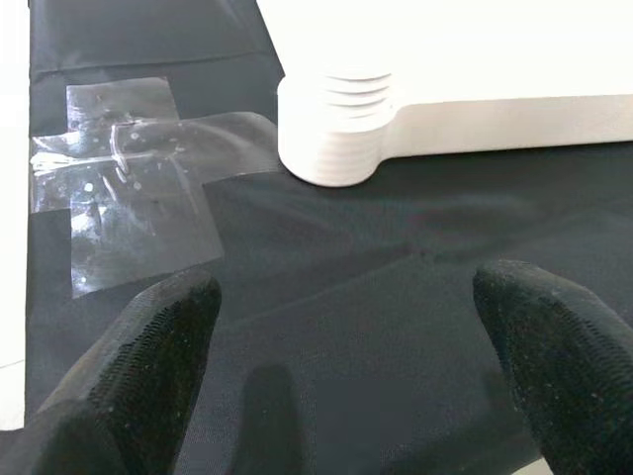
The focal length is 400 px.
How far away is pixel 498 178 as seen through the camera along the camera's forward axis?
0.223 metres

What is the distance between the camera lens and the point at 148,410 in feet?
0.211

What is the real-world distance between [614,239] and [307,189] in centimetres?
16.0

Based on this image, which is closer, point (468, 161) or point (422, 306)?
point (422, 306)

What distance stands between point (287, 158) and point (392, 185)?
5.6 centimetres

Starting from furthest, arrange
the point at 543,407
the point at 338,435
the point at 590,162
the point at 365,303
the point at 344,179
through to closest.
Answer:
the point at 590,162
the point at 344,179
the point at 365,303
the point at 338,435
the point at 543,407

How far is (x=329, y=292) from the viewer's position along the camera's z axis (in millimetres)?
161

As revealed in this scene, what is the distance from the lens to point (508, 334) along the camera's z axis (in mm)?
85

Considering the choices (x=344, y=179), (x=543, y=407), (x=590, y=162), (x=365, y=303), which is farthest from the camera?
(x=590, y=162)

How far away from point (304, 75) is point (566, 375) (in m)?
0.145

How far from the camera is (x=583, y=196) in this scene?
0.222 metres

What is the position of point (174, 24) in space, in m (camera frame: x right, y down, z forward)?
(-0.110, -0.168, 0.294)

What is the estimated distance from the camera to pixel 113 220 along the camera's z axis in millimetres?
170

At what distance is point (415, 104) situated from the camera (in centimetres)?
19.5

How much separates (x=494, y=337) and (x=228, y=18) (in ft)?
1.053

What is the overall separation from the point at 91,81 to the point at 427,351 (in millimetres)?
240

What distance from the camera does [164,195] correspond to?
18.3cm

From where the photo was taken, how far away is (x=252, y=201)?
187 mm

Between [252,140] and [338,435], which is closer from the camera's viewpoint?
[338,435]

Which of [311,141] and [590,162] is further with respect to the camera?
[590,162]

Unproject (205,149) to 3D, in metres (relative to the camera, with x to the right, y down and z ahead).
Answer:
(-0.060, -0.050, 0.206)

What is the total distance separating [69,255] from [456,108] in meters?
0.191

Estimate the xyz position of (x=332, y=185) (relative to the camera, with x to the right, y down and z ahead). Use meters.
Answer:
(0.006, -0.030, 0.196)
